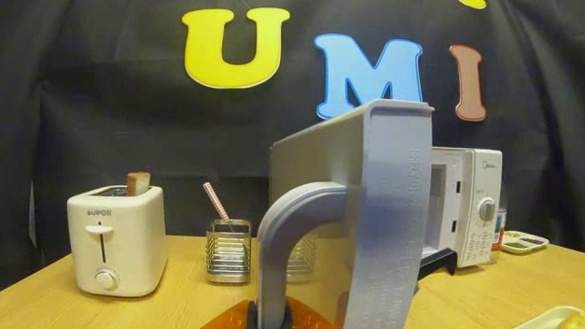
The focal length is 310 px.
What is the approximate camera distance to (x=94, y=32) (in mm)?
738

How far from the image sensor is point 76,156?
71.5 centimetres

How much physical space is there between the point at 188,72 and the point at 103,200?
0.55 meters

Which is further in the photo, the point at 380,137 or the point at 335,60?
the point at 335,60

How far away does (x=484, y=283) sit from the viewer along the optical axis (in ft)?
1.34

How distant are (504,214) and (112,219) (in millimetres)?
674

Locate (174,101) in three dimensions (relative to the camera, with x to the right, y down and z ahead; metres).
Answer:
(-0.316, -0.201, 0.774)

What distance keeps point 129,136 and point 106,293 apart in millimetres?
547

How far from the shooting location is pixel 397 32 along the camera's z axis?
0.84 metres

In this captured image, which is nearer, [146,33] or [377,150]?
[377,150]

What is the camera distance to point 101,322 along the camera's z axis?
0.26 m

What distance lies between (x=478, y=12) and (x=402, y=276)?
1265 mm

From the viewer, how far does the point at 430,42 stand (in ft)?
2.79

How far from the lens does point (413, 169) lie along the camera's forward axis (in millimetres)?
113

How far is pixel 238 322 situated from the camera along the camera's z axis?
0.11 meters

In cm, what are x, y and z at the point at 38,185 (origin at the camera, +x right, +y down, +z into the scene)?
(-76.1, 6.0, 68.7)

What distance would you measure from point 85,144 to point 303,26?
74.4 cm

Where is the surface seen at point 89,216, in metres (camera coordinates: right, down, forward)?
(-0.269, 0.076, 0.336)

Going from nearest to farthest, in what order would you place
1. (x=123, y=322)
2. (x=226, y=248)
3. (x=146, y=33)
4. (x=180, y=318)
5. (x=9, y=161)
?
(x=123, y=322) → (x=180, y=318) → (x=226, y=248) → (x=9, y=161) → (x=146, y=33)

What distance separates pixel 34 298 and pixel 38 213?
59.8 centimetres

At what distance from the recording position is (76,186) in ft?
2.35

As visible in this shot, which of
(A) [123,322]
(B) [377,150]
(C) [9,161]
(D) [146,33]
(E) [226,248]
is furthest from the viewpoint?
(D) [146,33]

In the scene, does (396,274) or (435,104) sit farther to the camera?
(435,104)
